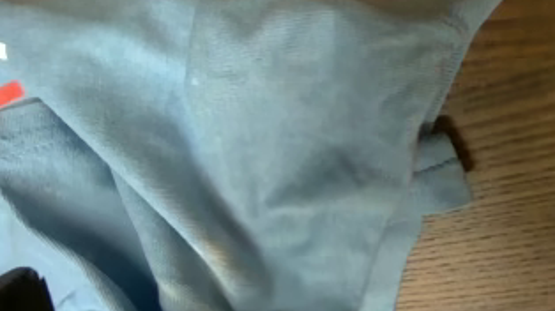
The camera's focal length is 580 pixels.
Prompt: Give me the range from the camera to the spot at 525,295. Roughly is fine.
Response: Approx. 21 cm.

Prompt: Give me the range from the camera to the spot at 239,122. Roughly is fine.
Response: Approx. 19 cm.

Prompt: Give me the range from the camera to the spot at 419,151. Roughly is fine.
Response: Approx. 19 cm.

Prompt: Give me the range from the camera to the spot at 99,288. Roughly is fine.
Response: Approx. 20 cm.

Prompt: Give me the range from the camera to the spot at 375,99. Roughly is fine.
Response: Approx. 17 cm.

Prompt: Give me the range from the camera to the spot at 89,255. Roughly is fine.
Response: Approx. 20 cm.

